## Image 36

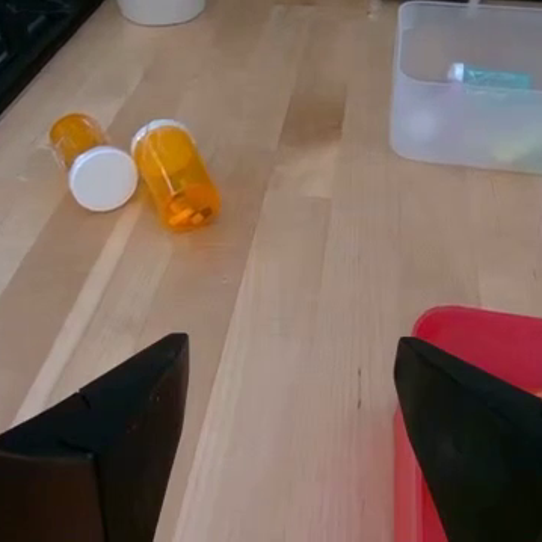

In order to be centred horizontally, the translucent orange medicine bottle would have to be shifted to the right.
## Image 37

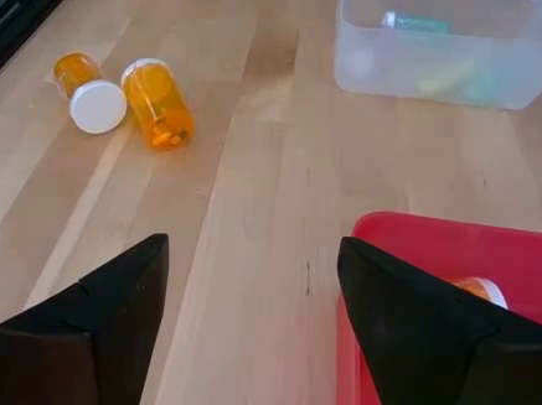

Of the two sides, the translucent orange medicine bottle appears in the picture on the left.
